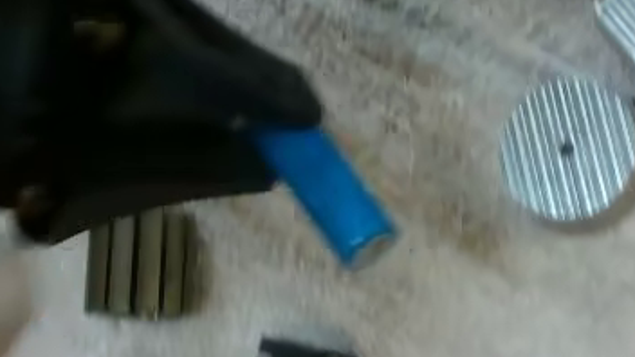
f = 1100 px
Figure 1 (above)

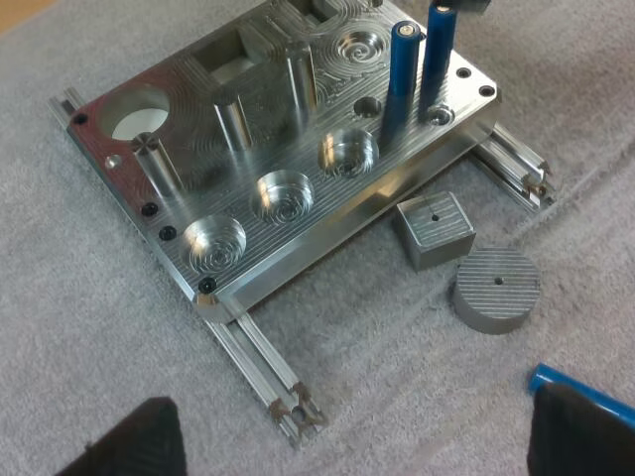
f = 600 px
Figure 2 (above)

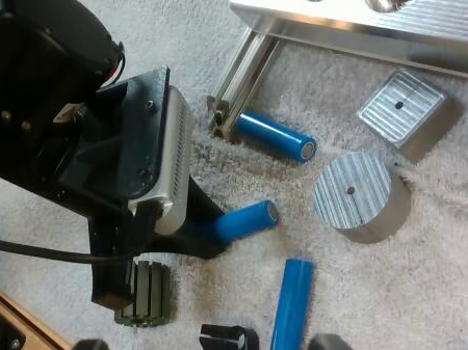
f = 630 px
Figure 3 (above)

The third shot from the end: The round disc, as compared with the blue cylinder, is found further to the right in the image.
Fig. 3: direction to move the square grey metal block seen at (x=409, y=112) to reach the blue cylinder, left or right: left
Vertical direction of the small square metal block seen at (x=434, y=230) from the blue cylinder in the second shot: down
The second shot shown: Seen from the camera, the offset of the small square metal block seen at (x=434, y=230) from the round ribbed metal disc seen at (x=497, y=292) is 34 mm left, 38 mm up and 22 mm forward.
